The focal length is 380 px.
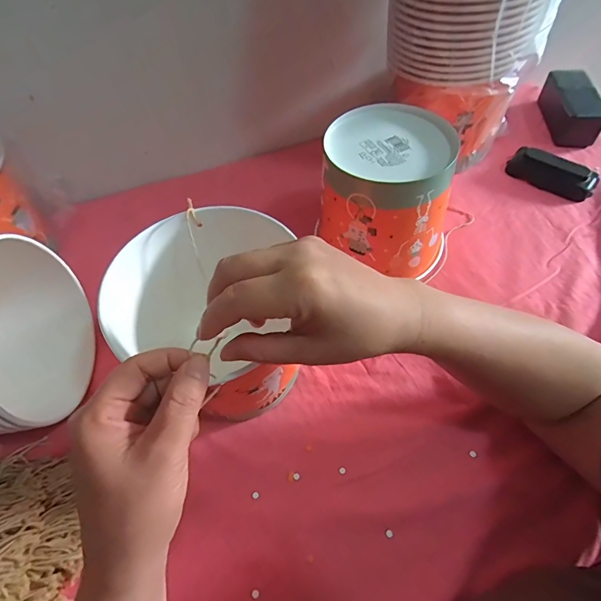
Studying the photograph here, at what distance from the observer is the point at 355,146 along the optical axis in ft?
1.270

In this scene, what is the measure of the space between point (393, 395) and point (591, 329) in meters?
0.214

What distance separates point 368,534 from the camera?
1.015ft

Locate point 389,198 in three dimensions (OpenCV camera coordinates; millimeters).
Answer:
(84, -97, 361)

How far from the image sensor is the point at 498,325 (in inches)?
10.12

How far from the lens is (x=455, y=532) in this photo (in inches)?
11.82

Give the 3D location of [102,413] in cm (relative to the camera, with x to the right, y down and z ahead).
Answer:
(-10.2, 5.8, 19.5)

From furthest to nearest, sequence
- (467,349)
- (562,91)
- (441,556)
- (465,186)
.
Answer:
(562,91), (465,186), (441,556), (467,349)

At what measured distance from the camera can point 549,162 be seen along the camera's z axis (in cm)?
50.8

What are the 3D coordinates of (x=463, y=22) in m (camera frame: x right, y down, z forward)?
(0.161, -0.275, 0.377)

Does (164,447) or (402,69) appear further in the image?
(402,69)

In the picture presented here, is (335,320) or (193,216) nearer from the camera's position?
(335,320)

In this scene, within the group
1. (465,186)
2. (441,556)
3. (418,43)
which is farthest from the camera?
(465,186)

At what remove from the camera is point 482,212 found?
49.5 centimetres

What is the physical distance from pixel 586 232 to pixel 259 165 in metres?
0.467

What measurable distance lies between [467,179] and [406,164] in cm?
22.1

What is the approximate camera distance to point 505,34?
1.234ft

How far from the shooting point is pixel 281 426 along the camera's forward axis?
1.178ft

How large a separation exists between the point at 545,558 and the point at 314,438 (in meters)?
0.195

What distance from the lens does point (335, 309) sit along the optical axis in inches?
7.70

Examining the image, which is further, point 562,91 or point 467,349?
point 562,91

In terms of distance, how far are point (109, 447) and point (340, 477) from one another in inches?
8.23

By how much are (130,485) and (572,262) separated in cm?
48.7
